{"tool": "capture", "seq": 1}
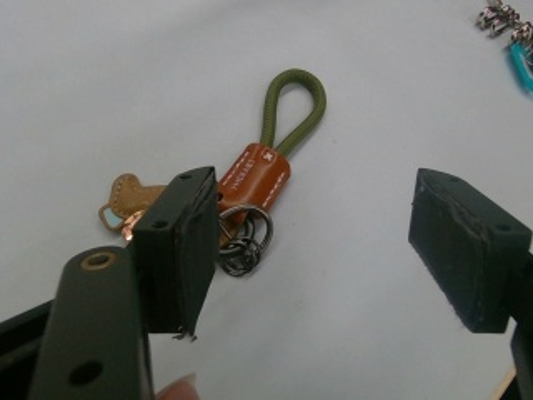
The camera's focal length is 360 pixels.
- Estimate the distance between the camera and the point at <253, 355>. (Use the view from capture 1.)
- I'd say 14.5 cm.
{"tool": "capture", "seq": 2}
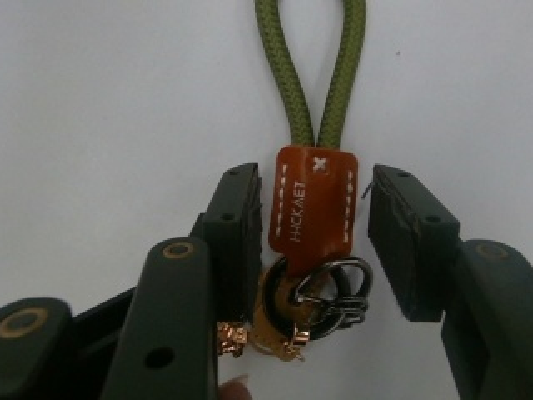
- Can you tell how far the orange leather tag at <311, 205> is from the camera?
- The depth is 10.7 cm.
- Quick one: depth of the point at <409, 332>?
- 12.4 cm, roughly.
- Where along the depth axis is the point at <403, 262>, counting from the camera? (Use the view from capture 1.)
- I'd say 17.1 cm.
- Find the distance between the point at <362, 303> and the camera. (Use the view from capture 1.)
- It's about 16.0 cm away.
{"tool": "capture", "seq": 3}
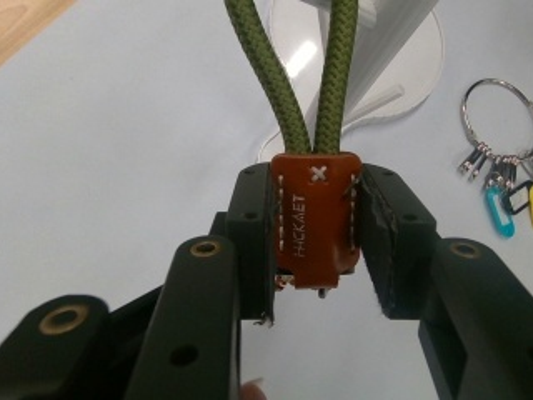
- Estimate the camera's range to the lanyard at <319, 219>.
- 10.2 cm.
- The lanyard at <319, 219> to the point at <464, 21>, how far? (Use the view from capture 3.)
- Looks like 36.6 cm.
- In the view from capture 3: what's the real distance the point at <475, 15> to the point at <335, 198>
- roughly 37.6 cm
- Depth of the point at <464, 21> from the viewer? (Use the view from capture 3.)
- 35.4 cm or so.
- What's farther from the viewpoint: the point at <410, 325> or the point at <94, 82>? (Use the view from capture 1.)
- The point at <94, 82>, it's more distant.
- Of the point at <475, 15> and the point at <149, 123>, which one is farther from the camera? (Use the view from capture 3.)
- Looks like the point at <475, 15>.
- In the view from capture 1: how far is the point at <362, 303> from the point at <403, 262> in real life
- Roughly 3.1 cm in a straight line.
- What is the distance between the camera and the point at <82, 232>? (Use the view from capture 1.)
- It's 15.8 cm away.
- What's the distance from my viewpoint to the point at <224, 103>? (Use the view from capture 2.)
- Close to 11.8 cm.
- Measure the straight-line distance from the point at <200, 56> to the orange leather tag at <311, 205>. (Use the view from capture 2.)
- I'd say 6.0 cm.
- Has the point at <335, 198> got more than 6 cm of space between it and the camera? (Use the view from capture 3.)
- yep
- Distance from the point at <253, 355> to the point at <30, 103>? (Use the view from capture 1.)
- The distance is about 15.8 cm.
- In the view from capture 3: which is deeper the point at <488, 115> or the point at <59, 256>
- That's the point at <488, 115>.
